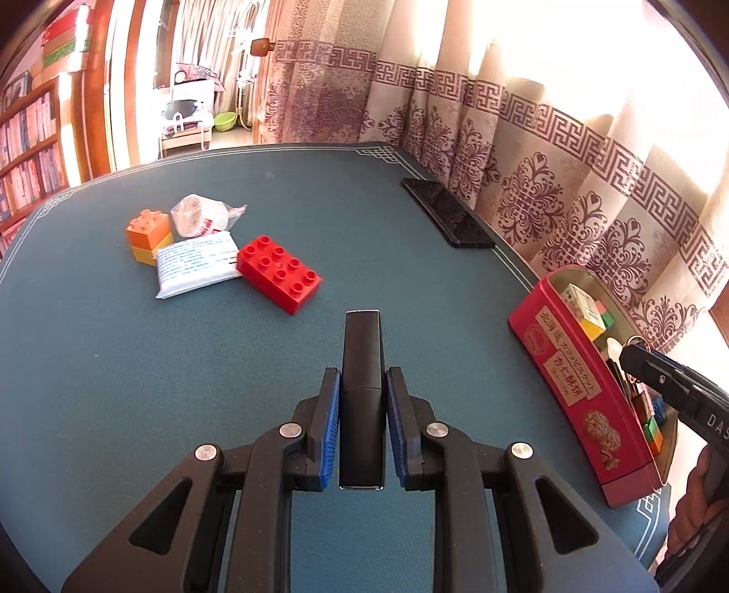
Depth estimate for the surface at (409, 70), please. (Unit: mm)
I'd say 393mm.
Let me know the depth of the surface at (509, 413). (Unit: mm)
185mm from the camera.
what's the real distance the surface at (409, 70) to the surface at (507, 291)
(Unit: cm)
My estimate is 46cm.
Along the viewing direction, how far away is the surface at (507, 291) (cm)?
Depth: 29cm.
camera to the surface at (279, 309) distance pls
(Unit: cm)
Approximately 21cm.
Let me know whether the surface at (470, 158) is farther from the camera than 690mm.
no
